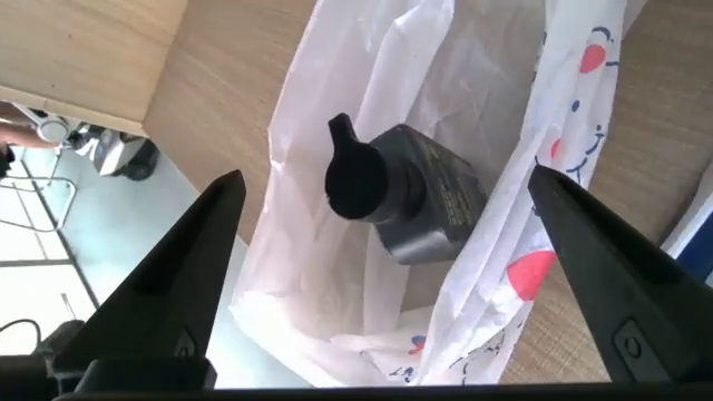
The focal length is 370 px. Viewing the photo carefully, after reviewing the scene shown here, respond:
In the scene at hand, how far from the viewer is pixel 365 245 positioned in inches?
10.80

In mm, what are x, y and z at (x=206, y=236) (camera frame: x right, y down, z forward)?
(-39, 10, 94)

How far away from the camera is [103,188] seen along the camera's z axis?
82.89 inches

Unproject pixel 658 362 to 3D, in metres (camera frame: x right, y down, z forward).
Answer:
(0.058, 0.032, 0.070)

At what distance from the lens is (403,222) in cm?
16.7

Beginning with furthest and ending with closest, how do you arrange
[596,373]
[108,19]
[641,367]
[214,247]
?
[108,19], [596,373], [214,247], [641,367]

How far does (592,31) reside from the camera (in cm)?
14.8

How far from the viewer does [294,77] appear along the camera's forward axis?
0.929 feet

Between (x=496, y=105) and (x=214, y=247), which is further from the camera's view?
(x=496, y=105)

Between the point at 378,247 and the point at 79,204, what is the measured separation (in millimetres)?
2614

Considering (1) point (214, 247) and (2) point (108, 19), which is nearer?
(1) point (214, 247)

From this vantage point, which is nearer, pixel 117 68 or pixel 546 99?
pixel 546 99

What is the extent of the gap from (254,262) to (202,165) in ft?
0.694

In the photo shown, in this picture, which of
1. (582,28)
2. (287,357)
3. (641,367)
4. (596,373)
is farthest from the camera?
(287,357)

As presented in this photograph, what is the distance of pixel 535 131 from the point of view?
147 millimetres

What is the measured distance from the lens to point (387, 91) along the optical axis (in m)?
0.273

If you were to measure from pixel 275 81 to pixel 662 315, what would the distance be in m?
0.364

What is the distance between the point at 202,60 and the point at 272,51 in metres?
0.127

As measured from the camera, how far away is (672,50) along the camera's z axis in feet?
0.654

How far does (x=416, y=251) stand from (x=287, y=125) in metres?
0.171

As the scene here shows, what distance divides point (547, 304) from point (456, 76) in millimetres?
158

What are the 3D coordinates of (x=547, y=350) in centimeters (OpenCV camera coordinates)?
(11.0, 8.7, 20.8)

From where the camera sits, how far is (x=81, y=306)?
1.930 metres
